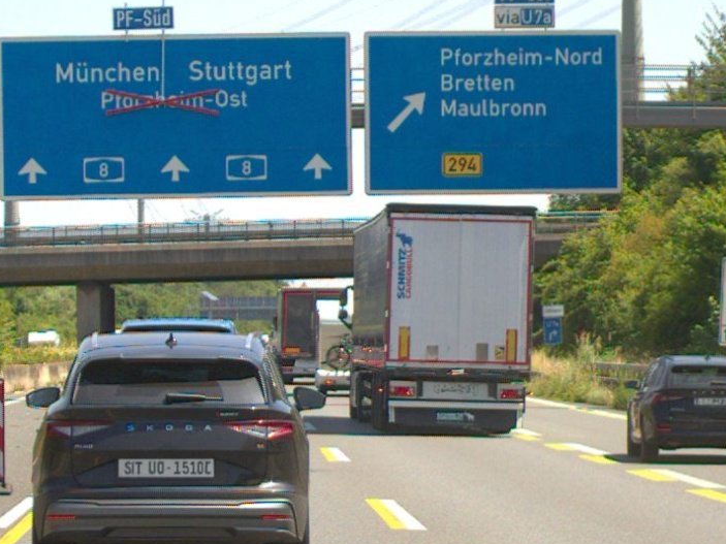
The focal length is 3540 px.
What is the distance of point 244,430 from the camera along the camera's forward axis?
22.0 meters

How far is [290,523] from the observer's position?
2162 cm

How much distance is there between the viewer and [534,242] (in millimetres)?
61150

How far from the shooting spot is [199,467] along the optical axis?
22012 mm

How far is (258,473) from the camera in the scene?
72.3 feet
